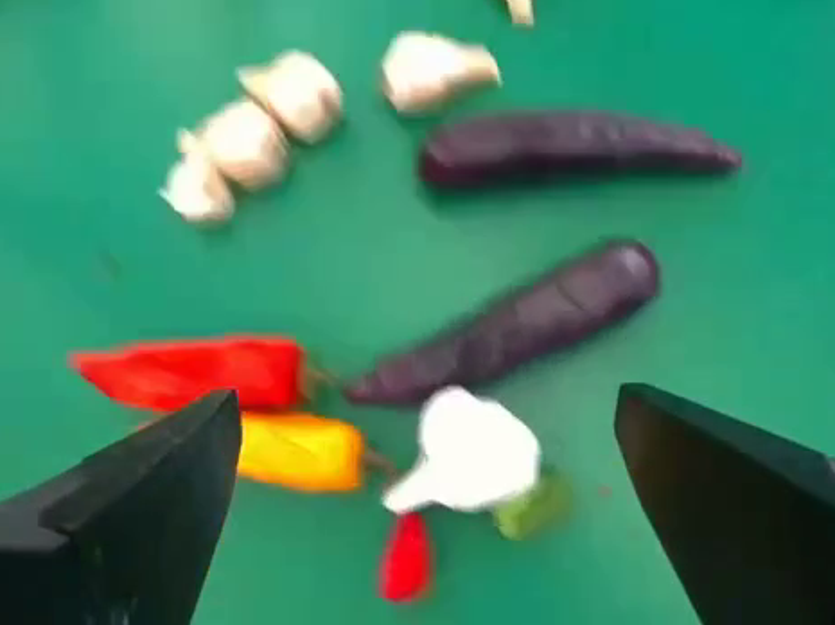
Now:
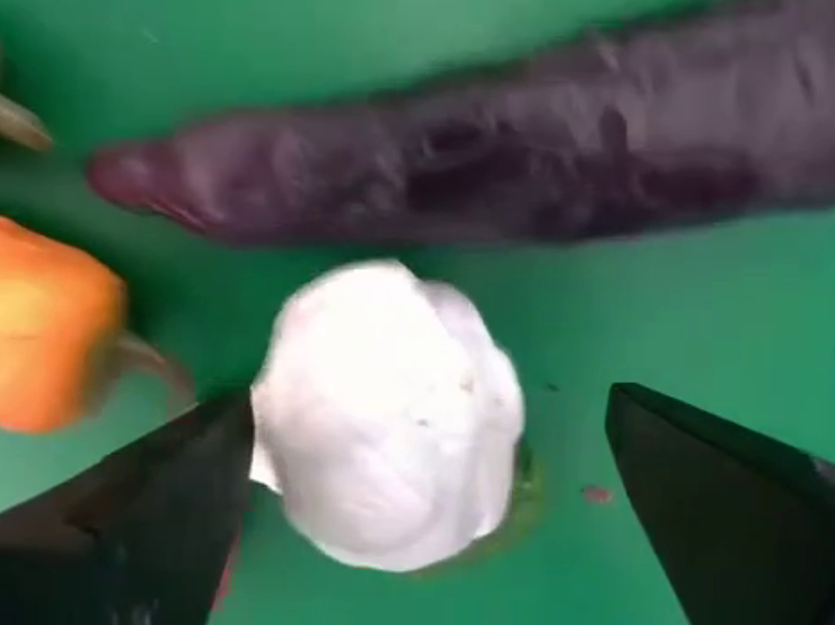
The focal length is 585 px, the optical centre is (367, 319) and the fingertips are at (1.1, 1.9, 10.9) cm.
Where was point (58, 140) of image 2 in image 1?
[334, 381]
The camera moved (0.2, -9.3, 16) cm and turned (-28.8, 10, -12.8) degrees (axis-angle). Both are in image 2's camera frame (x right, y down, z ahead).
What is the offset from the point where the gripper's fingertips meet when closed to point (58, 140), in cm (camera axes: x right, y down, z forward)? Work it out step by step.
In image 1: (334, 381)
Lens distortion: small
Corrected for the turn = (334, 381) rotated by (28.8, -10, 12.8) degrees = (242, 50)
Parallax in x = 242 - 58 = 184 px
Pixels from centre = 242 - 367 = -125 px
Depth = (focal length * move right - pixels from centre * move ahead) / parallax = (585 * 0.2 - (-125) * 16) / 184 = (117 - (-2000)) / 184 = 2117 / 184 = 11.5 cm
Right of the camera = (x - centre x) * depth / focal length = (58 - 367) * 11.5 / 585 = -6.1 cm
Down from the camera = (y - centre y) * depth / focal length = (140 - 319) * 11.5 / 585 = -3.5 cm
From the fingertips = (right, down, depth) - fingertips = (-6.1, -3.5, 11.5) - (1.1, 1.9, 10.9) = (-7.2, -5.4, 0.6) cm
Between the fingers? no
